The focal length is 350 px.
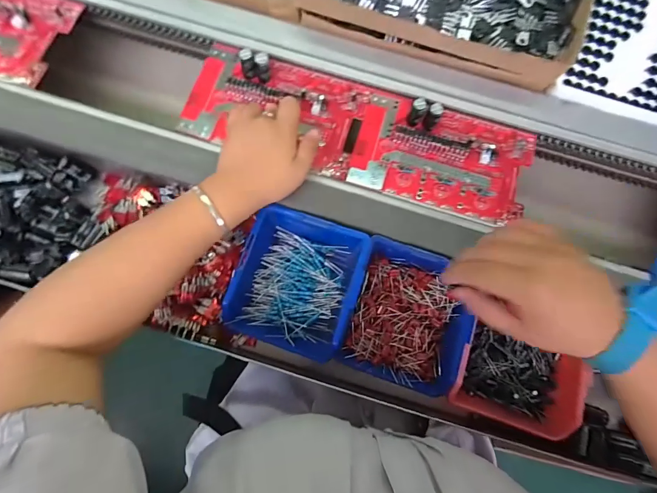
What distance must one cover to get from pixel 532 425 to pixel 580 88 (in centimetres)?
38.6

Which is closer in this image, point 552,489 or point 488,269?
point 488,269

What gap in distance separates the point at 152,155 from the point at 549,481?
24.06 inches

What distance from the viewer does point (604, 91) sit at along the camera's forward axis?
0.425 metres

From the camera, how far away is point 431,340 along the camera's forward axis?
1.212ft

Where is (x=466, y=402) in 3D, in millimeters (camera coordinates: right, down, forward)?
(139, 156, 356)

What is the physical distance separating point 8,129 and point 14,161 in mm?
41

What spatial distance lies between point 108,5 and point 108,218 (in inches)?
10.42

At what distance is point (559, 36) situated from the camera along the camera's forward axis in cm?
38.5

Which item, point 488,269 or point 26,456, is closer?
point 26,456

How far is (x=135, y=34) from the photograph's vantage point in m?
0.453

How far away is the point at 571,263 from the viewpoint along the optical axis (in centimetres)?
24.5

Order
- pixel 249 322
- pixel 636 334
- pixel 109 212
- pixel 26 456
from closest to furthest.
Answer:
1. pixel 26 456
2. pixel 636 334
3. pixel 249 322
4. pixel 109 212

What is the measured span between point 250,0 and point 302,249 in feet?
0.983

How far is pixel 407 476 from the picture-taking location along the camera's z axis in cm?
25.6

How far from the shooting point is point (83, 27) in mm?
541

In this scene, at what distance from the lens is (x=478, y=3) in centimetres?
38.9

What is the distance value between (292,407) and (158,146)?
1.067ft

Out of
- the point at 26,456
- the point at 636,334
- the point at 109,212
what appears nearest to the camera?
the point at 26,456

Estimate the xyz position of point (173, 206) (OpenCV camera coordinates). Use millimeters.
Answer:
(-130, -34, 297)

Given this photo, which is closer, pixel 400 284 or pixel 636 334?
pixel 636 334

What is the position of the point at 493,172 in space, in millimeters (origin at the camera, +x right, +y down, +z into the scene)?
(188, -84, 404)

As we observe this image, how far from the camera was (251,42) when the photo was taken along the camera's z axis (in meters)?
0.432
